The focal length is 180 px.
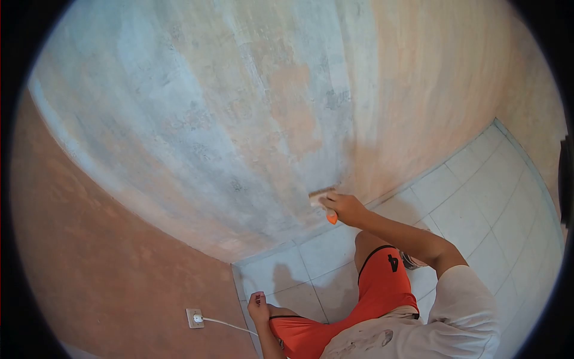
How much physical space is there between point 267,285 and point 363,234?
61.6cm

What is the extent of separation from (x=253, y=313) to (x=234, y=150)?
55.1 cm

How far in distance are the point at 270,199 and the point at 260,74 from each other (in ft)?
1.367

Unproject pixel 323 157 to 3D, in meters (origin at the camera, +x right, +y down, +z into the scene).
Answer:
(0.099, -0.075, 0.566)

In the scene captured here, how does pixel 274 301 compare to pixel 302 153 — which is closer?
pixel 302 153

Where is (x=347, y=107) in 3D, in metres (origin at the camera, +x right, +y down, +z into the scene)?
(0.147, -0.198, 0.444)

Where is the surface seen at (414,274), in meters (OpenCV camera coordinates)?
(0.657, 0.497, 0.731)

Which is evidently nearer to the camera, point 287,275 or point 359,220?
point 359,220

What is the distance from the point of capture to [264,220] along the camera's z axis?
0.719 meters

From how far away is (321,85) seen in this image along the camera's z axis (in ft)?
1.233

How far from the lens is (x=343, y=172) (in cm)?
65.6

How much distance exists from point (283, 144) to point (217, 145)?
0.555 ft

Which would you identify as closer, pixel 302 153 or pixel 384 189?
pixel 302 153

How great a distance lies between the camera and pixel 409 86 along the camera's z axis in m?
0.434

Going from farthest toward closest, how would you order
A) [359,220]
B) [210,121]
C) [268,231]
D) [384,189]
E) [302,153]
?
[384,189] → [268,231] → [302,153] → [359,220] → [210,121]

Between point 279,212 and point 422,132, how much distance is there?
2.314 feet

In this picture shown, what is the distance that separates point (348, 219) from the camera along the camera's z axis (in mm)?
484

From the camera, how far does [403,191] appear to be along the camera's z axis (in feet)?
3.246

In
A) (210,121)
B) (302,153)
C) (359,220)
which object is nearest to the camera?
(210,121)

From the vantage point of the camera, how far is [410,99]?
1.572 feet

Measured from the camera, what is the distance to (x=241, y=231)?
726 mm

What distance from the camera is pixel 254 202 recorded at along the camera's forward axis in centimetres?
61.5

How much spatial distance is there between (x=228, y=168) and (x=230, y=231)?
33.0cm
